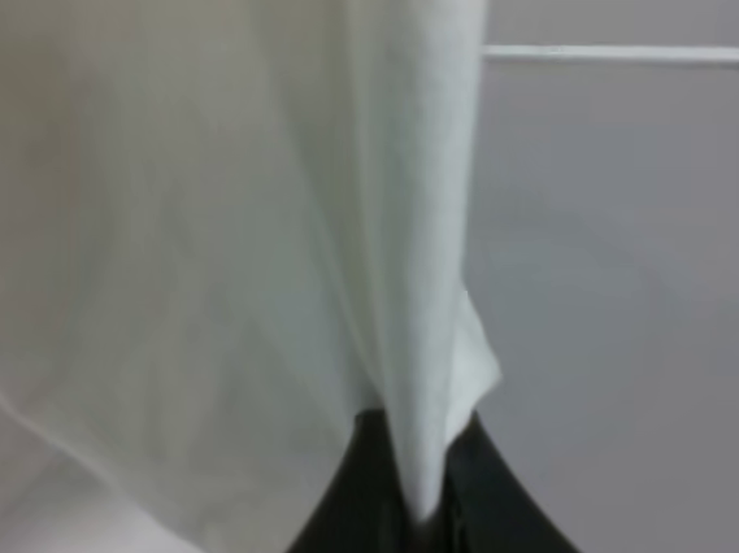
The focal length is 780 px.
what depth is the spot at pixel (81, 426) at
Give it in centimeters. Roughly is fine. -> 24
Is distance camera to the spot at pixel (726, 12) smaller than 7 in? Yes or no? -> no
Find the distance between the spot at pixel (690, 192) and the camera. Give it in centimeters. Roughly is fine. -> 26
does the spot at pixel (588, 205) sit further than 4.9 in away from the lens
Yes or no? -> yes
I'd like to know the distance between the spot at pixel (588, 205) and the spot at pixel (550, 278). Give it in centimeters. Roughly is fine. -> 3
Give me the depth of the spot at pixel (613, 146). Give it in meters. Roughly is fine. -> 0.27
